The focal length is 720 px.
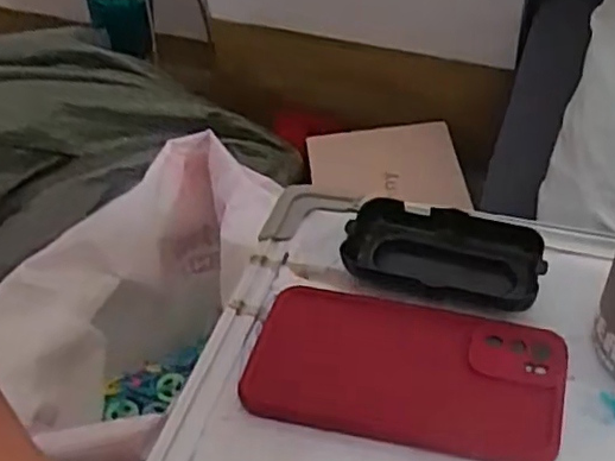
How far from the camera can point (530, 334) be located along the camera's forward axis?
0.366 meters

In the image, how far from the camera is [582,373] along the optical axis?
0.363 metres

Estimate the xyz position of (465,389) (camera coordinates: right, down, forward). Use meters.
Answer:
(0.080, 0.080, 0.353)

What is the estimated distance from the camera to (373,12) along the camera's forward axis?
1142mm

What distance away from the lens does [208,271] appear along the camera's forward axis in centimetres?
85.6

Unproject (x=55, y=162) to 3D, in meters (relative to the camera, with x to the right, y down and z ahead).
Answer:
(-0.349, -0.096, 1.131)

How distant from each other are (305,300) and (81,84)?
88.2 cm

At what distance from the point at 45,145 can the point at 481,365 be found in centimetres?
92.2

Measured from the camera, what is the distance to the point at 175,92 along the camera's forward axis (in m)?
1.182

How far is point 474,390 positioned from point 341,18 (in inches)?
37.15

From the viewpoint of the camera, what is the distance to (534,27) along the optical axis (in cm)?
98.1

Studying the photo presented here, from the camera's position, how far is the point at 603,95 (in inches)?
25.41

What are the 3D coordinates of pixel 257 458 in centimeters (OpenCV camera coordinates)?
(-2.2, 11.0, 35.4)

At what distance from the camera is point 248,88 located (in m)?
1.335

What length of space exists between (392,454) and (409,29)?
0.894m

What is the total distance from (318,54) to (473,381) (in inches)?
34.23

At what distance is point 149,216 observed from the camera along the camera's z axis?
0.691 meters
